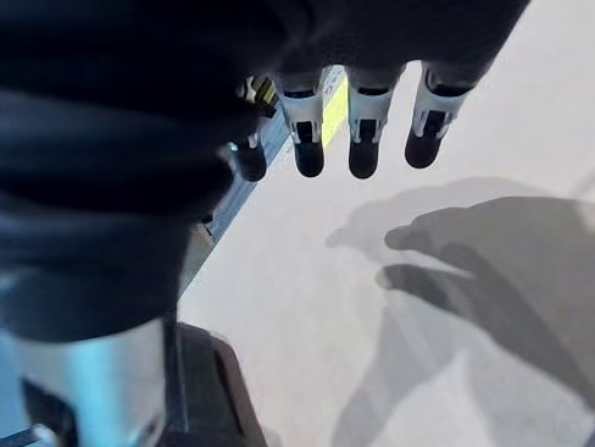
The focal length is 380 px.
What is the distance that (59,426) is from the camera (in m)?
0.069

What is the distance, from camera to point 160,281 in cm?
6.6

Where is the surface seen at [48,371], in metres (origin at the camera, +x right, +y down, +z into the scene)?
(-0.041, 0.025, 0.065)

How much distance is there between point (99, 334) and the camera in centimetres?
6.3

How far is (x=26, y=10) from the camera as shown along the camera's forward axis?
0.045 m

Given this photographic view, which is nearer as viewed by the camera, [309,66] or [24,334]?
[24,334]

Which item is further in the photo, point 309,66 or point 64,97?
point 309,66

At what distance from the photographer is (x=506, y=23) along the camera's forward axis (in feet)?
0.263

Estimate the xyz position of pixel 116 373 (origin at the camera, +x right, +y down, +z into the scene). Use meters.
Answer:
(-0.032, 0.026, 0.068)

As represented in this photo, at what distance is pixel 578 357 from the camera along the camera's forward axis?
0.117 meters

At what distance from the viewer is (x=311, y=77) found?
0.115 meters

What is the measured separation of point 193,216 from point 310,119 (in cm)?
9.2

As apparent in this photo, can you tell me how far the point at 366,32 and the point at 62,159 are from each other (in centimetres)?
6.0

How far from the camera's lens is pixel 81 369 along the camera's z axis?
0.214ft

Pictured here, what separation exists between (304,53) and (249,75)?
23 millimetres

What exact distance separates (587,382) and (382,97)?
0.351 ft

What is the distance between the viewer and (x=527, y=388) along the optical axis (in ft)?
0.404

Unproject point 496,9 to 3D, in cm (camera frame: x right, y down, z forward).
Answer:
(3.9, -4.2, 7.5)

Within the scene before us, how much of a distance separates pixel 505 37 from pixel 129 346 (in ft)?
0.325

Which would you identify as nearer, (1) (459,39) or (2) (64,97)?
(2) (64,97)

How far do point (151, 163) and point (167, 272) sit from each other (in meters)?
0.021
